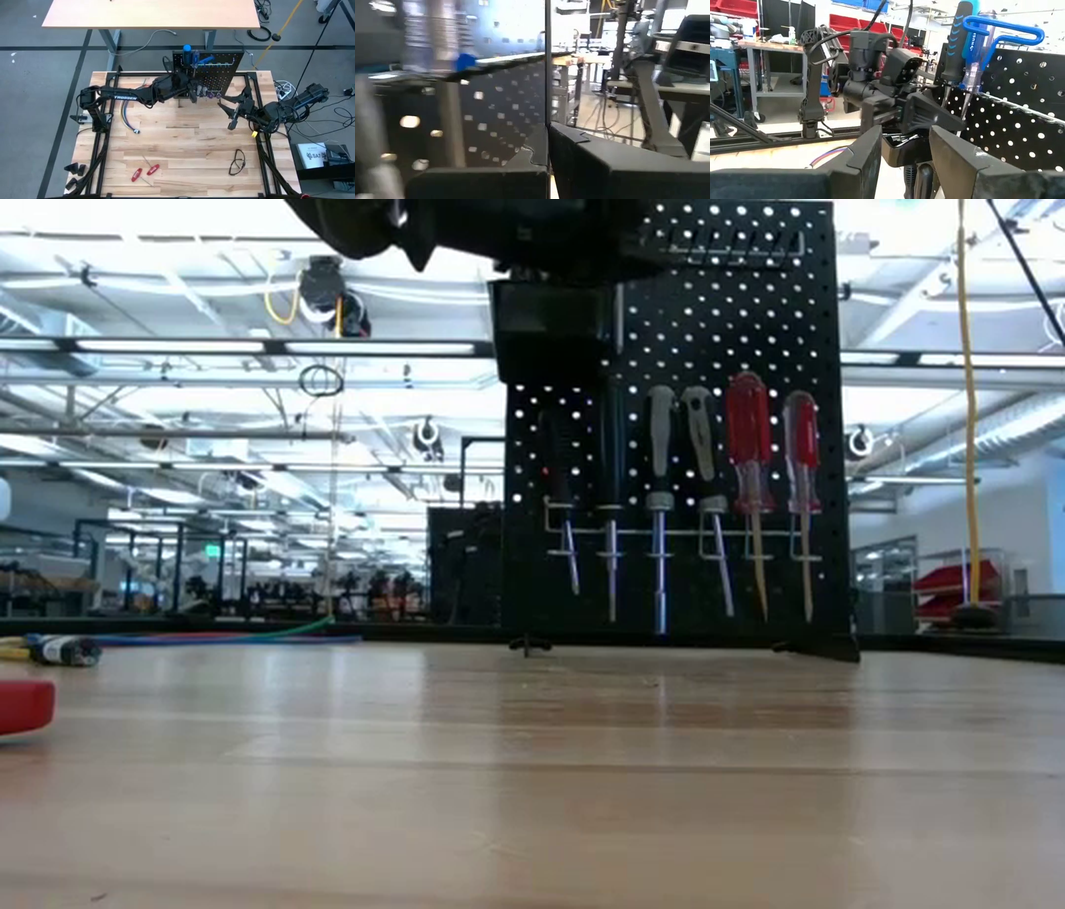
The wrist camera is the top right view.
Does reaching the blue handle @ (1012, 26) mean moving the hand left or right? Right, as far as I can tell.
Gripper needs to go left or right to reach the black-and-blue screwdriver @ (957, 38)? Right, judging by the image.
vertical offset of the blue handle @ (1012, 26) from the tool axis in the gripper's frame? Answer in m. The blue handle @ (1012, 26) is 0.065 metres up.
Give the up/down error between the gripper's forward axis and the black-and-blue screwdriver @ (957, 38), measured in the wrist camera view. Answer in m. Nudge it 0.049 metres up.
